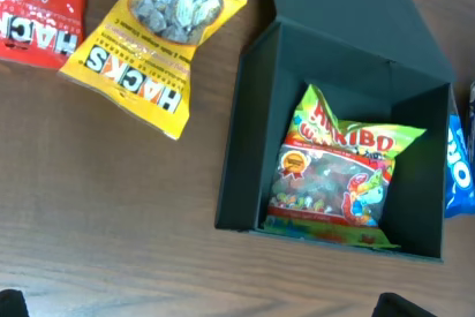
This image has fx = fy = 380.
Q: What sign is the box at pixel (346,42)'s horizontal offset from centre if leftward counts as positive, negative or positive?
1. positive
2. negative
A: 2
Q: Which vertical edge of the picture, right or left, is furthest from the blue Oreo packet at pixel (461,202)?
1. right
2. left
A: 2
Q: If the blue Oreo packet at pixel (461,202) gets towed away from the middle of the image, which side goes first, left or right?
1. left
2. right
A: 2
Q: After spinning the image half a turn, is the box at pixel (346,42) on the right-hand side?
1. no
2. yes
A: 1
